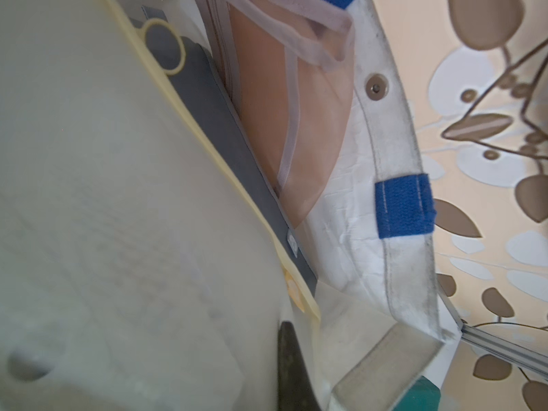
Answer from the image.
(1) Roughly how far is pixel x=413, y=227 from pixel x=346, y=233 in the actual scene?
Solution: about 5.0 cm
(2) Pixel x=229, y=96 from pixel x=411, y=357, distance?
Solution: about 21.6 cm
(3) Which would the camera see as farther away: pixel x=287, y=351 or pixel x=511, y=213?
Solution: pixel x=511, y=213
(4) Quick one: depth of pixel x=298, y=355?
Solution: about 7.5 cm
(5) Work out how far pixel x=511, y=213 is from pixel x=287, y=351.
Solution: about 44.2 cm
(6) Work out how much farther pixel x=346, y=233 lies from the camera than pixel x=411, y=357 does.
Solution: about 5.3 cm
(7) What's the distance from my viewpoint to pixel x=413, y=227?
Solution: about 15.2 cm
